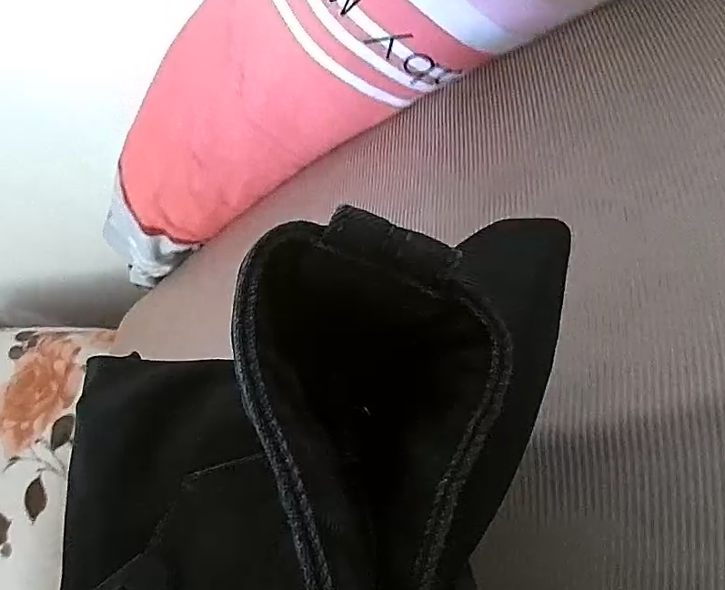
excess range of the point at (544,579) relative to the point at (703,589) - 1.6 inches.
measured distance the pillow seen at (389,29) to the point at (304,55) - 2.5 inches.
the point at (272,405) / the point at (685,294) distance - 6.3 inches.
